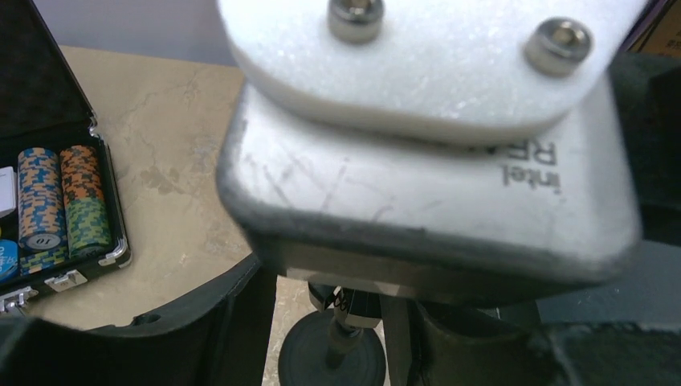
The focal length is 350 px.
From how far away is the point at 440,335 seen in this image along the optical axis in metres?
0.062

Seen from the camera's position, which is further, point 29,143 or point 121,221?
point 29,143

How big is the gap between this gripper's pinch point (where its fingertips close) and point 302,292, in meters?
0.269

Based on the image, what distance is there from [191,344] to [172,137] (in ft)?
1.755

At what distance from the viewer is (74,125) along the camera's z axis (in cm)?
46.1

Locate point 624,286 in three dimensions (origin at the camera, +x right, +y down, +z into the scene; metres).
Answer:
(0.352, 0.114, 0.431)

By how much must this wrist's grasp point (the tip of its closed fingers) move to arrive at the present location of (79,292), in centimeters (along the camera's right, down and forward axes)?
(-28.6, 8.2, 22.7)

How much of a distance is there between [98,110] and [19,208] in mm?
225

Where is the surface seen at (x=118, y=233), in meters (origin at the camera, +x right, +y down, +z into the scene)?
(-0.257, 0.042, 0.386)

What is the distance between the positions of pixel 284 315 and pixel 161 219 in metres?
0.205

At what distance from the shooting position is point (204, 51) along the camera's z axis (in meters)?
0.664

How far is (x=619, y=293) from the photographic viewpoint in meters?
0.424

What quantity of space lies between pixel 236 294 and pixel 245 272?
0.017m

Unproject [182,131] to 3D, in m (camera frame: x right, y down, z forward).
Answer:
(-0.255, -0.101, 0.536)

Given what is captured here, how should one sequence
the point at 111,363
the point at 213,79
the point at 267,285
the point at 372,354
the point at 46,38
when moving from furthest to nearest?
the point at 213,79 > the point at 46,38 > the point at 372,354 > the point at 267,285 > the point at 111,363

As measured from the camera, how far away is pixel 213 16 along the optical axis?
615mm

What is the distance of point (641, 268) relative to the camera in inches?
17.71

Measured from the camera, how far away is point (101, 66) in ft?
2.019

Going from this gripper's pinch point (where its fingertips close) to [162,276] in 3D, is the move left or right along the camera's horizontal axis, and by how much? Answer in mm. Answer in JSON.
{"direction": "left", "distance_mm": 204}

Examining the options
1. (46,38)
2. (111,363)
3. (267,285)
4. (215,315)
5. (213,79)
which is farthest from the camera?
(213,79)

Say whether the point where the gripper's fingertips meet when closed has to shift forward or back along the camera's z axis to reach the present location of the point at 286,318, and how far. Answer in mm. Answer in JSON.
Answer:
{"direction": "forward", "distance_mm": 233}

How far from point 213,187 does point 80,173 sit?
0.502ft

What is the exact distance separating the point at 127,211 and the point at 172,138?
138 mm

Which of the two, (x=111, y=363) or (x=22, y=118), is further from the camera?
(x=22, y=118)

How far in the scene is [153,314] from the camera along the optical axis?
3.06 inches

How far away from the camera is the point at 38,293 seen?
355mm

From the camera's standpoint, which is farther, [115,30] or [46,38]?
[115,30]
